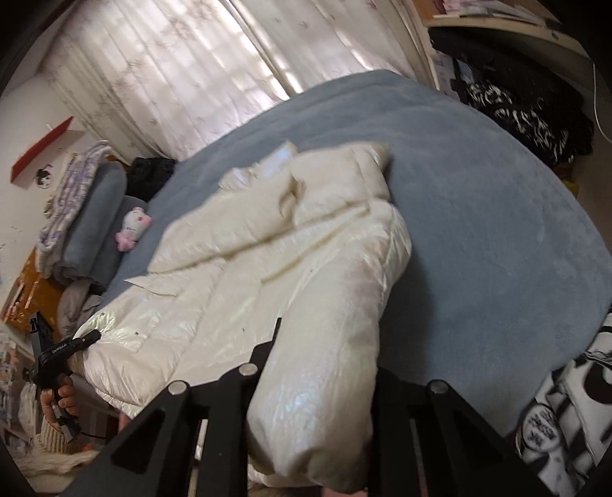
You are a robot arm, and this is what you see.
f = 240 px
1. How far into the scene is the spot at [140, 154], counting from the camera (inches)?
52.9
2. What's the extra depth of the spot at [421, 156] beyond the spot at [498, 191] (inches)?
4.7
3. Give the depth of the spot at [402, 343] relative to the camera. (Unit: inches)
8.6
